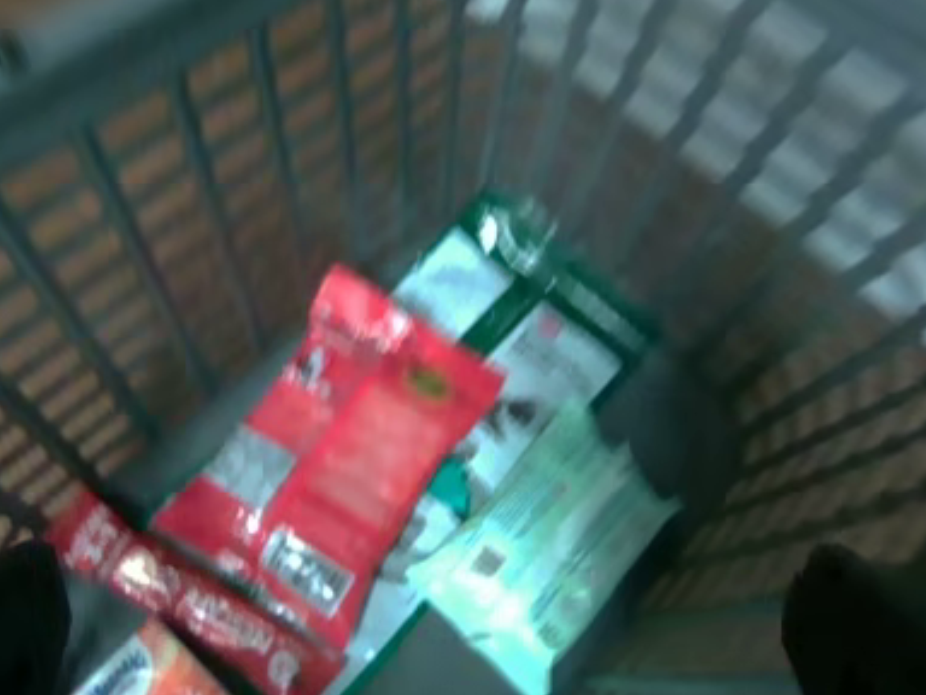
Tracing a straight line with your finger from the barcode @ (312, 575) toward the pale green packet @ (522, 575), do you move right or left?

right

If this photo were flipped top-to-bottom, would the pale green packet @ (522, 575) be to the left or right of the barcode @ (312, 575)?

right

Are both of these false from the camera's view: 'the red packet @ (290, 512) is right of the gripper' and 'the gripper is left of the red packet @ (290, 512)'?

yes

